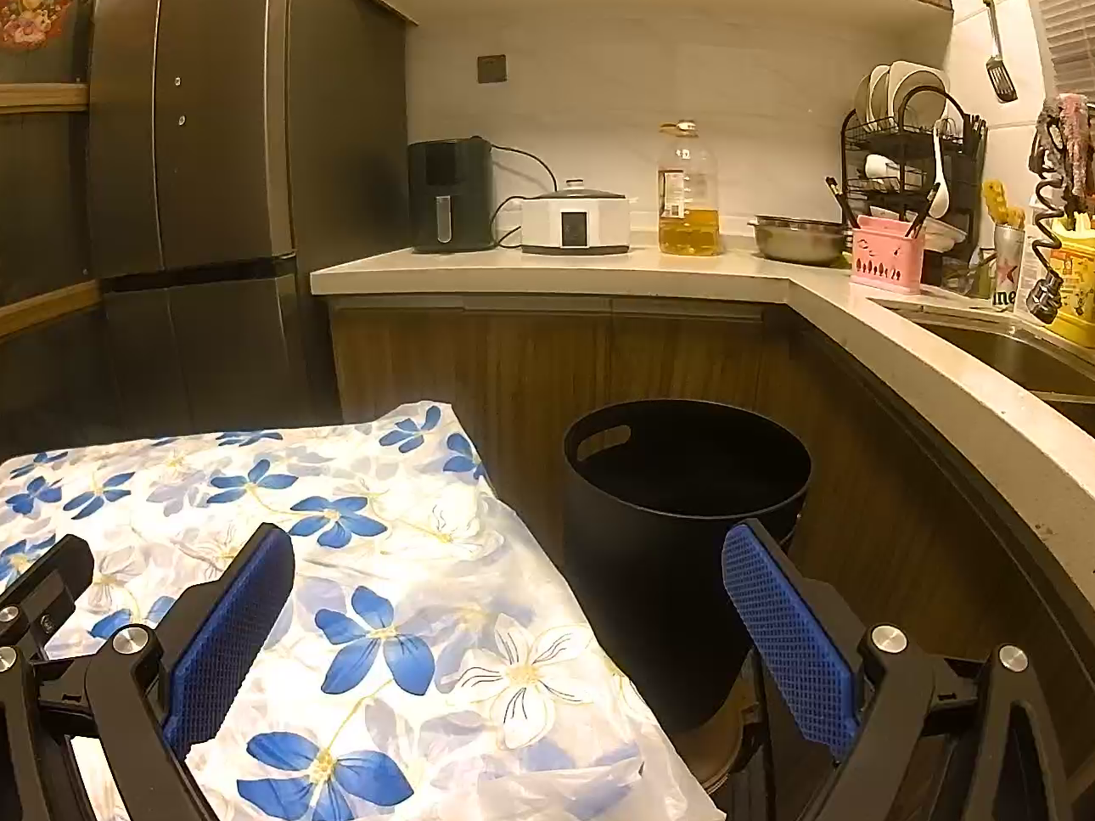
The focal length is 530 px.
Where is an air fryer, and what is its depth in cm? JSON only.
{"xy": [451, 196], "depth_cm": 125.1}
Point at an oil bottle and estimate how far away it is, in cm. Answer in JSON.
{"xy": [690, 192], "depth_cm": 116.0}
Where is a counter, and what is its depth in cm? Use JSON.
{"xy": [595, 272], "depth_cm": 94.5}
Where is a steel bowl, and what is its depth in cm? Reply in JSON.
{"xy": [799, 238], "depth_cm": 110.4}
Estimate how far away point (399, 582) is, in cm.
38.8
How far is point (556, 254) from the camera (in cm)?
118.5
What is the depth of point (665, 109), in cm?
129.1
